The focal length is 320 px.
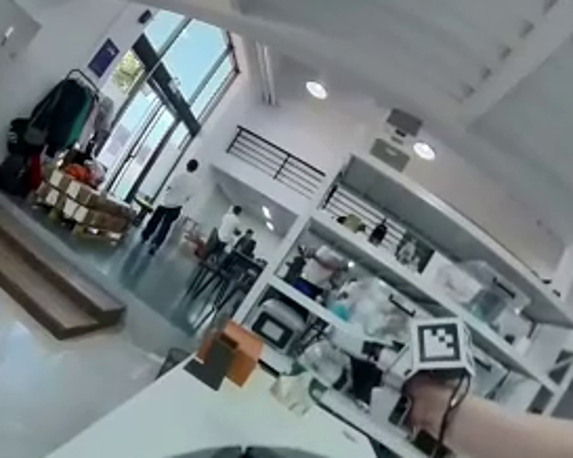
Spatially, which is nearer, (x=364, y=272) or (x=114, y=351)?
(x=114, y=351)

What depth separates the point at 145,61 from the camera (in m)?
4.566

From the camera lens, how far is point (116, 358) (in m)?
1.739

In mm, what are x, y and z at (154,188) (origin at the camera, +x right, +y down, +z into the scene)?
(-2954, -1001, 6817)

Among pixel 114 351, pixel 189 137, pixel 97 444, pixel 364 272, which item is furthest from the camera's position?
pixel 189 137

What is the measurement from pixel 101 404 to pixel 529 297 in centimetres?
259.7

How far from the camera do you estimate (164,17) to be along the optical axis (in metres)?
4.383

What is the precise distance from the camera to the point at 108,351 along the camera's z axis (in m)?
1.743

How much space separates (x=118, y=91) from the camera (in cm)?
437.8

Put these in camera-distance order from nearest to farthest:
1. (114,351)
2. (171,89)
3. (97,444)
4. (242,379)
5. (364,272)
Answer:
(97,444)
(242,379)
(114,351)
(364,272)
(171,89)

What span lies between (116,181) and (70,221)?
2847 millimetres

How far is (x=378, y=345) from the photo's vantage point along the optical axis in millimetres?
408

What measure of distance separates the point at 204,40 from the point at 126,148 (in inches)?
100.85

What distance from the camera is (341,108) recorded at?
8131mm

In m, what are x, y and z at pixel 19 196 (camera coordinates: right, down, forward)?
(-2.734, -0.457, 2.643)

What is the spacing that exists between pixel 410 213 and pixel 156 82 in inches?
191.71

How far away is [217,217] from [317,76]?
14.991 feet

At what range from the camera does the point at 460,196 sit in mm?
6989

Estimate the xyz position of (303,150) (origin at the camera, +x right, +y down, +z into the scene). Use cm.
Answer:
(43.9, -199.6, 811.1)

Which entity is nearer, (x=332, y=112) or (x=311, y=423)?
(x=311, y=423)

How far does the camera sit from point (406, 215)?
215.9 centimetres

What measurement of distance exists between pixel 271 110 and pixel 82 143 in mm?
5873

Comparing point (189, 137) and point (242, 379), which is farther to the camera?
point (189, 137)
